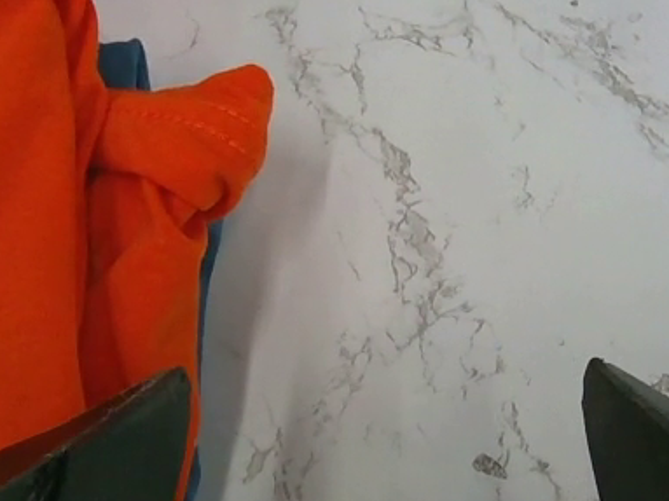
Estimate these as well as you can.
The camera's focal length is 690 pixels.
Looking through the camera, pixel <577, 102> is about 26.4 centimetres away.
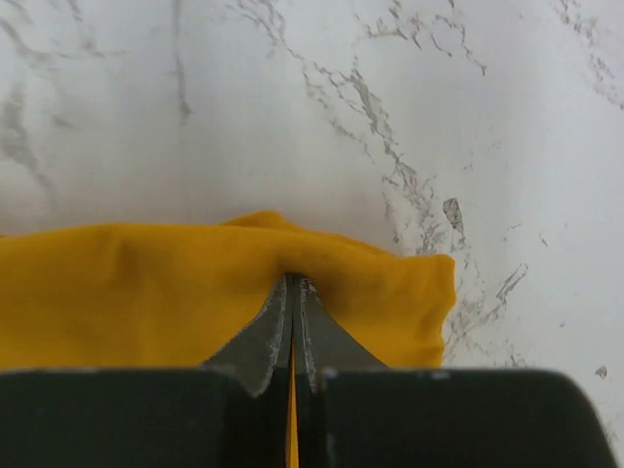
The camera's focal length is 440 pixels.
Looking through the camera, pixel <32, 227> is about 18.1 centimetres away.
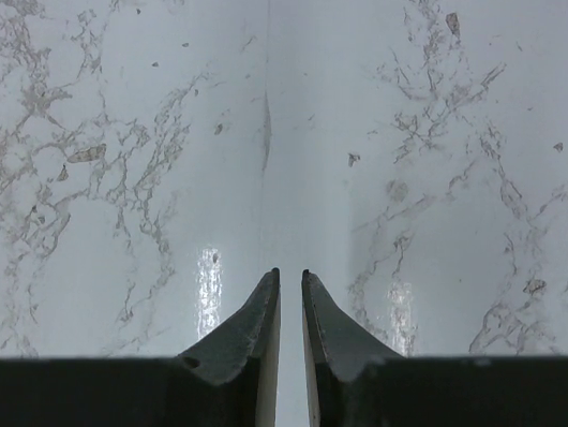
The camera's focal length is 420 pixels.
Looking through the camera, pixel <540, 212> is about 23.6 centimetres away.
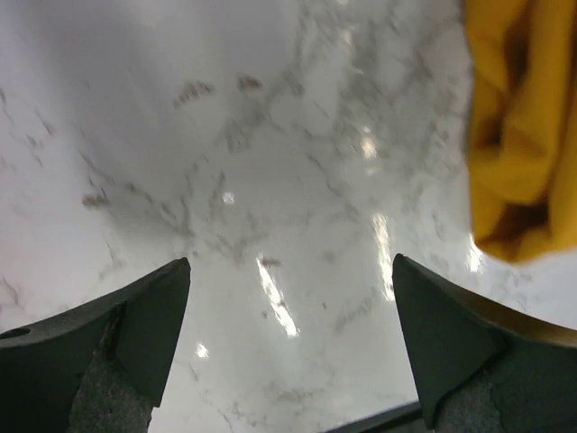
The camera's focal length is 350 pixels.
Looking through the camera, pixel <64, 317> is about 8.3 centimetres away.
